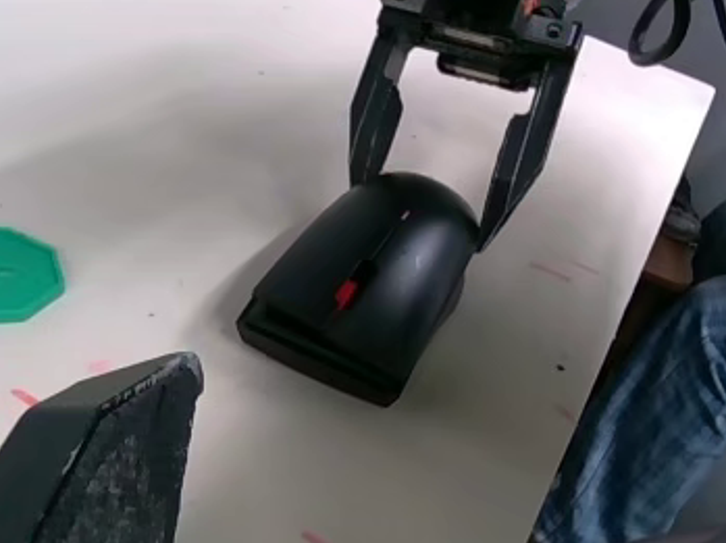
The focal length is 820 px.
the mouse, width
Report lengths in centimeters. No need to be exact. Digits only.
6
